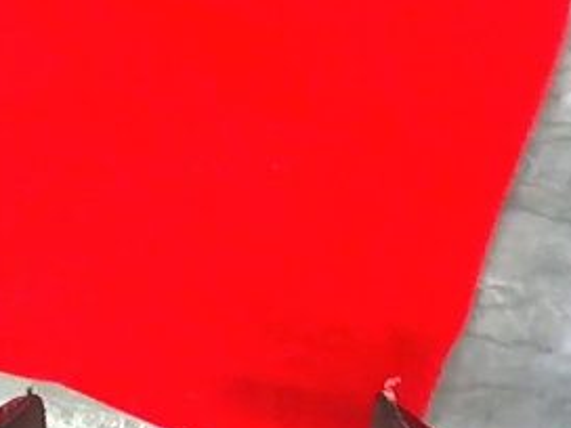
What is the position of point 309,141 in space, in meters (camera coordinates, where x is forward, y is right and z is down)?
(0.183, 0.005, -0.015)

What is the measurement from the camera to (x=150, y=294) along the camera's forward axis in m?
0.19

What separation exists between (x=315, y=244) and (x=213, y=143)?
0.105ft

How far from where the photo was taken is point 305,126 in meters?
0.18

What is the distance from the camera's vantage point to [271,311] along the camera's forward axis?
0.19m

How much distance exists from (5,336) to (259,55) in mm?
92

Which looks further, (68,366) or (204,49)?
(68,366)

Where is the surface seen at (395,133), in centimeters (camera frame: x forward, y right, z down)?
(18.1, 2.3, -1.7)

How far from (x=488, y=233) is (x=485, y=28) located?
4.3 cm

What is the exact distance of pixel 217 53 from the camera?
0.591 feet

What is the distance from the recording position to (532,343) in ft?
0.63

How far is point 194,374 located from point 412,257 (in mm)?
59

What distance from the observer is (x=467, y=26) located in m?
0.17

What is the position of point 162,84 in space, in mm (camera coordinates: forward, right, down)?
(183, -27, -28)

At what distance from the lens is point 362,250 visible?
0.19 m

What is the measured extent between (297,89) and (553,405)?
0.10m

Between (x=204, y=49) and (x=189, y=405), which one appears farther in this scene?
(x=189, y=405)

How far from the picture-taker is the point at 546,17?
0.563 feet

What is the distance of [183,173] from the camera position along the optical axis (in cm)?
18.7
